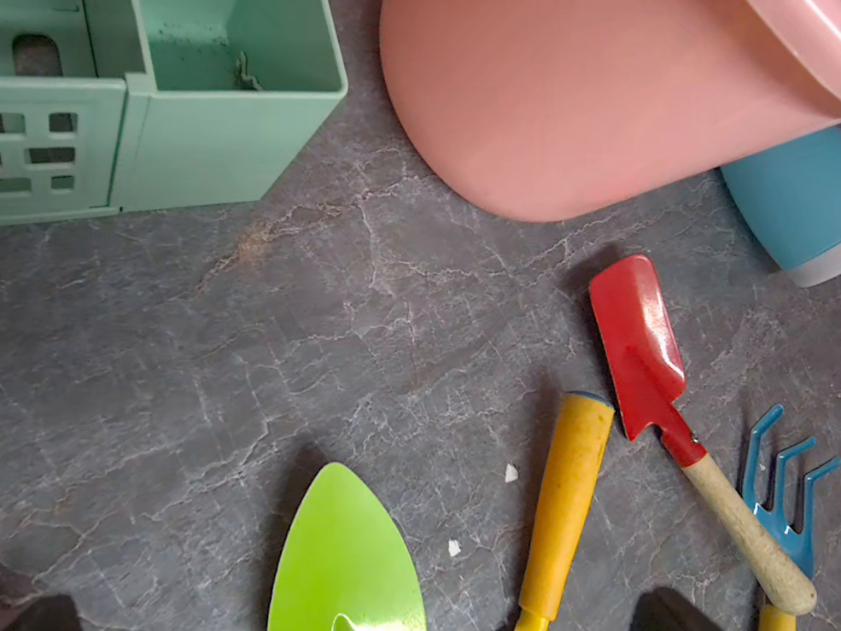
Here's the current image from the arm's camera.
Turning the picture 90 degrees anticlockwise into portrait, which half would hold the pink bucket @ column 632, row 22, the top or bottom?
top
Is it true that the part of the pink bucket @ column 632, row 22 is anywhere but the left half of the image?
yes
